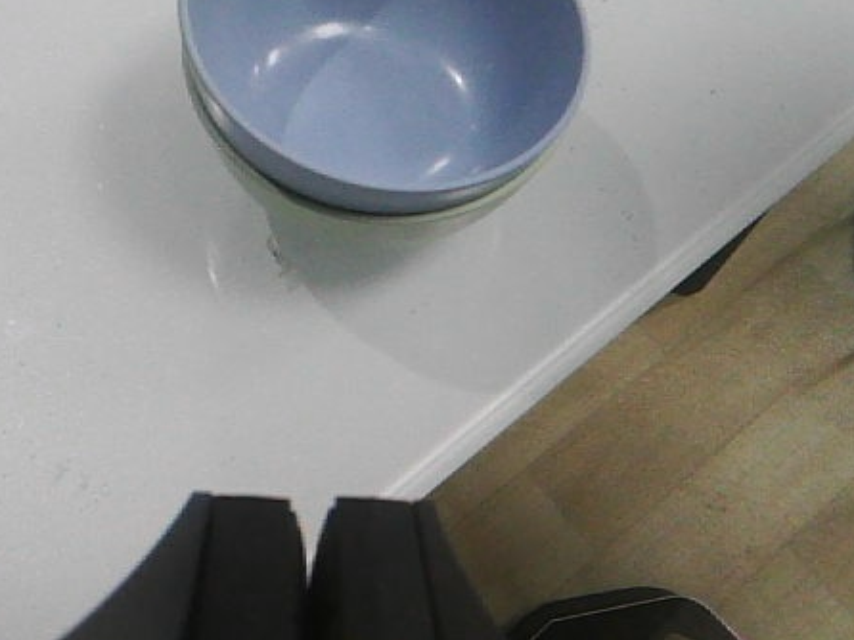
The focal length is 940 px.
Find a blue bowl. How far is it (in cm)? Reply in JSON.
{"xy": [385, 73], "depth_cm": 36.4}
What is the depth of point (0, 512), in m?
0.31
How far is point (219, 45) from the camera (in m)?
0.32
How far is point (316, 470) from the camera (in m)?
0.32
